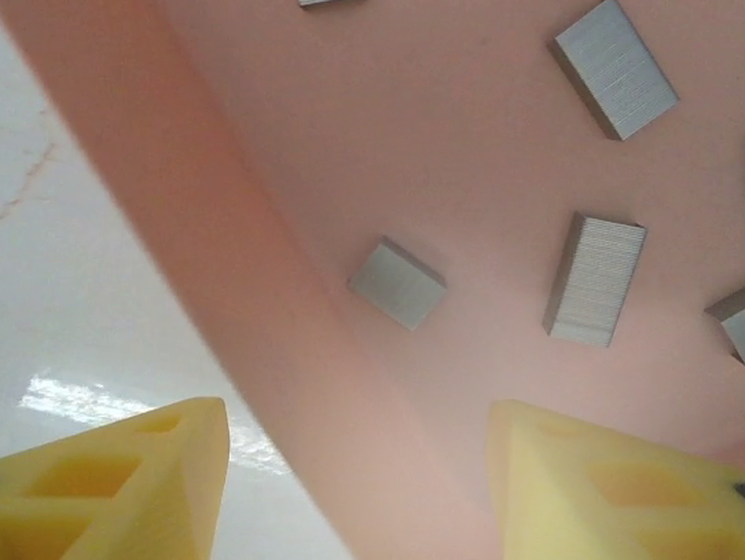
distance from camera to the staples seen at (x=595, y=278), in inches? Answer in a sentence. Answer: The camera sees the staples seen at (x=595, y=278) at a depth of 4.4 inches.
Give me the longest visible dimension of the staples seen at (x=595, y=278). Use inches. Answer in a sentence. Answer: The object referred to as the staples seen at (x=595, y=278) is roughly 1.0 inches long.
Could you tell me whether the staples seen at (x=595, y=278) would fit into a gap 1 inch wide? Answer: Yep.
